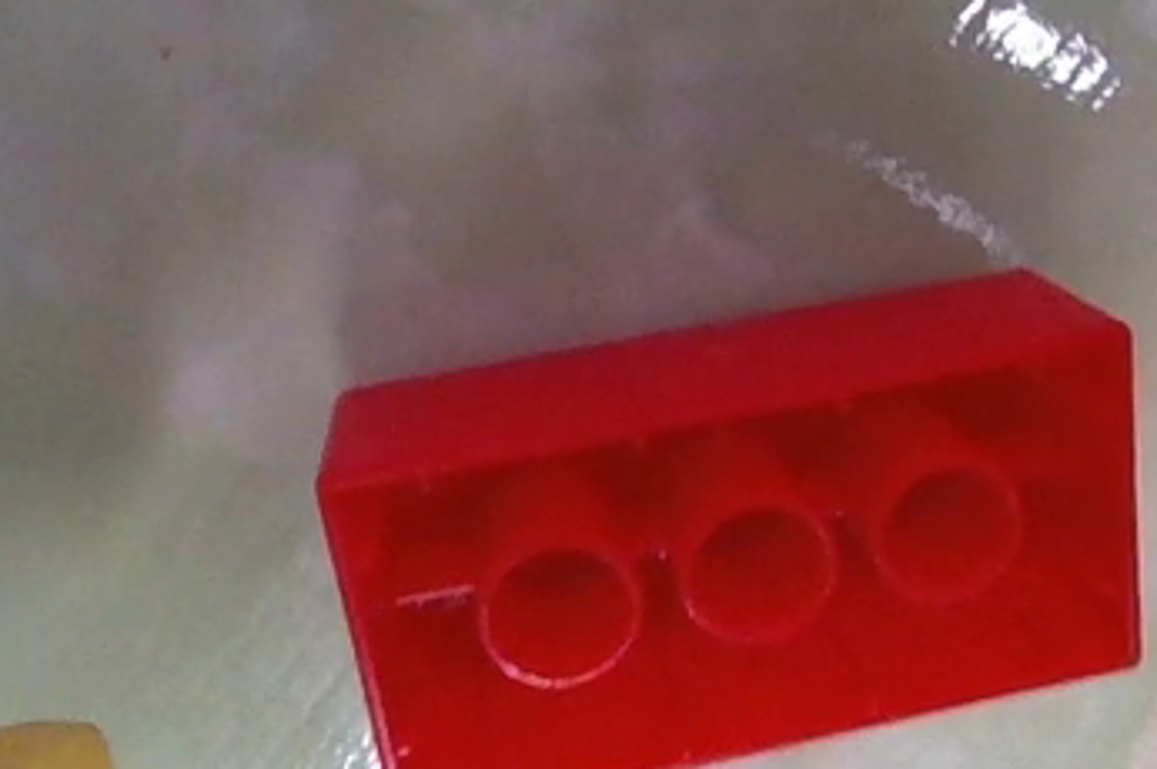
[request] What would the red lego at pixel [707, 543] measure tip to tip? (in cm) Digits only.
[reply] 6.5
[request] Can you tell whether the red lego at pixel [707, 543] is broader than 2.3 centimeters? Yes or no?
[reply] Yes.
